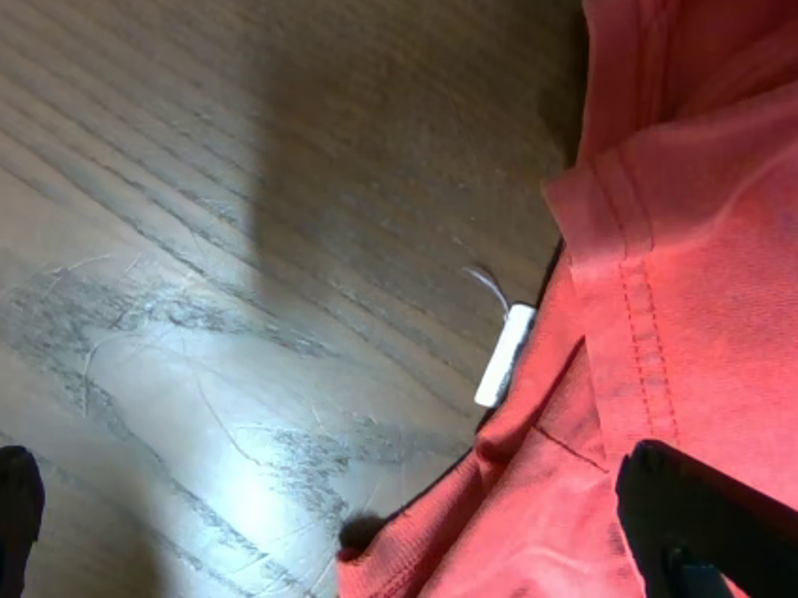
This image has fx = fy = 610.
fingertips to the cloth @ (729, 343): 111 millimetres
